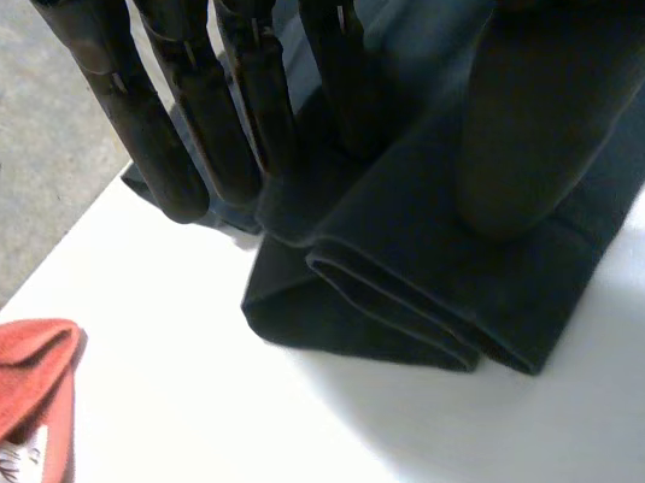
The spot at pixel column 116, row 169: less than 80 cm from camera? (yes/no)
yes
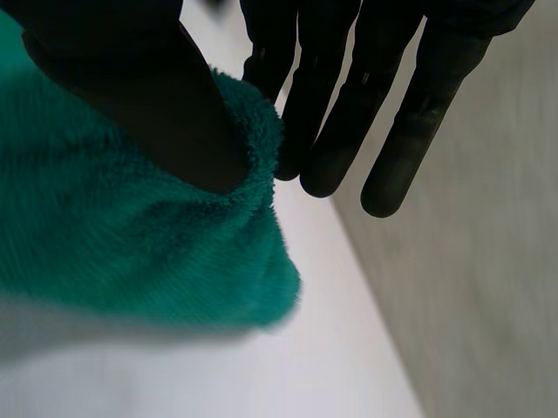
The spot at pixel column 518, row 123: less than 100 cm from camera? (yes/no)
yes
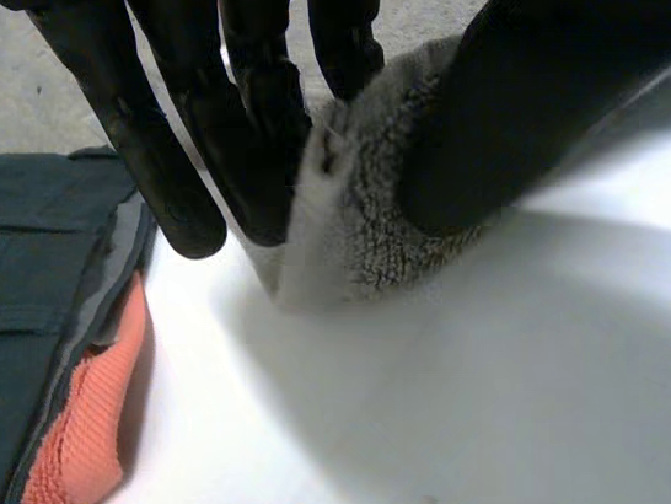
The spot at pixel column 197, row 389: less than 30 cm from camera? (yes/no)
yes
